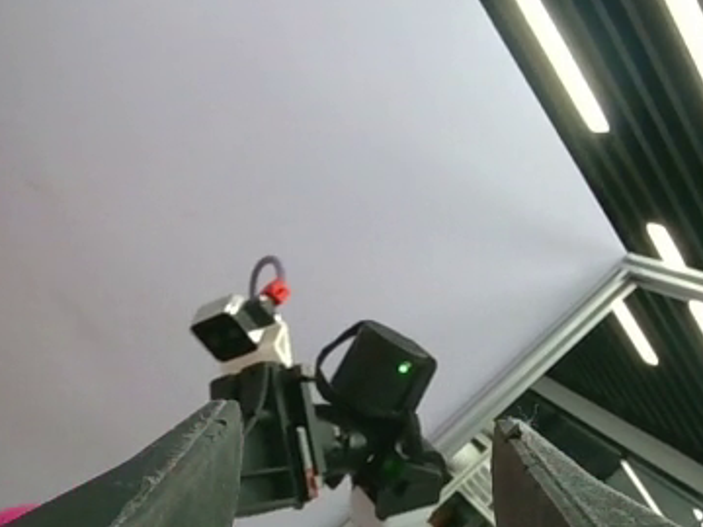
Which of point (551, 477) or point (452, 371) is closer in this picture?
point (551, 477)

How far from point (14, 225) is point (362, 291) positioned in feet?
1.299

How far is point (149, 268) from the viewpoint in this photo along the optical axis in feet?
2.792

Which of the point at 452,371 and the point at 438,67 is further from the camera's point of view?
the point at 452,371

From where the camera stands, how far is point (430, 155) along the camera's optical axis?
3.075 feet

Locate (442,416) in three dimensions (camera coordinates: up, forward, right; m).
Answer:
(-0.206, 1.009, 0.121)

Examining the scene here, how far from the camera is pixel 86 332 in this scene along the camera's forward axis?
33.09 inches

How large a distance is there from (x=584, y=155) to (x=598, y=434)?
215.1 cm

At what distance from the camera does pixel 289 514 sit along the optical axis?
3.144ft

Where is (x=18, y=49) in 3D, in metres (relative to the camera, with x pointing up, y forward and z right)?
(0.209, 0.770, -0.327)

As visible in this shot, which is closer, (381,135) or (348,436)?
(348,436)

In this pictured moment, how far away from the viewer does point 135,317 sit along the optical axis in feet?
2.806

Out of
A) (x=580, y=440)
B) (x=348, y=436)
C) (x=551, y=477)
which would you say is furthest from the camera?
(x=580, y=440)

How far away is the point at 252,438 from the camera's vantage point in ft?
1.642

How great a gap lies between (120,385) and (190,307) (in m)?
0.119

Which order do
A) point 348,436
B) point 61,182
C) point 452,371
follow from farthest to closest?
1. point 452,371
2. point 61,182
3. point 348,436

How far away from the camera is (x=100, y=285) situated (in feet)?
2.746

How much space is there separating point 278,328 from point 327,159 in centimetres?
37.4

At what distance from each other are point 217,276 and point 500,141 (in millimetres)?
388

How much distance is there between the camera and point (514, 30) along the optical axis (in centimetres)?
324.9

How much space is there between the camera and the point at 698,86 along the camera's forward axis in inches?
99.93

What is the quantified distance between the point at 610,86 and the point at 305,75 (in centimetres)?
238.6

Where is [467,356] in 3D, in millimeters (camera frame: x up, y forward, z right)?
(-124, 1008, 154)
